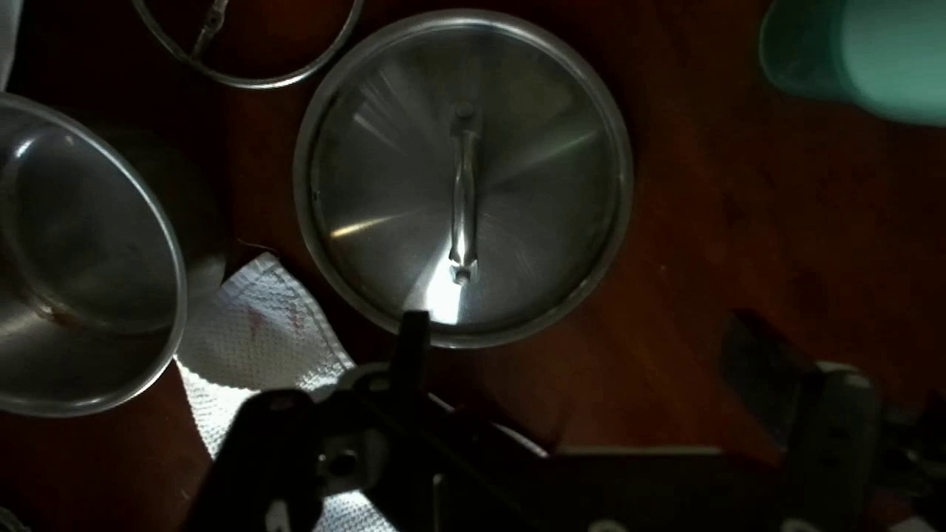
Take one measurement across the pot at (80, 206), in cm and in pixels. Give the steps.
Physical size ~ 13.2 cm
Opposite edges: (112, 126), (112, 407)
Size in the image = 407 - 126 = 281 px
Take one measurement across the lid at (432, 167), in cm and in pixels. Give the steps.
Physical size ~ 19.2 cm
Opposite edges: (302, 124), (624, 231)
Size in the image = sqrt((624 - 302)**2 + (231 - 124)**2) = 339 px
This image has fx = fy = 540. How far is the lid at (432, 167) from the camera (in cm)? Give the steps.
Depth = focal length * physical size / size in the image = 540 * 19.2 / 339 = 30.6 cm
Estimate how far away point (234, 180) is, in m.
0.32
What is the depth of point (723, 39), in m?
0.29
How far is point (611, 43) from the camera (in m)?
0.29
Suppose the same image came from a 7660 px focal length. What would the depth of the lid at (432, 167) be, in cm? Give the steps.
Depth = focal length * physical size / size in the image = 7660 * 19.2 / 339 = 433.8 cm
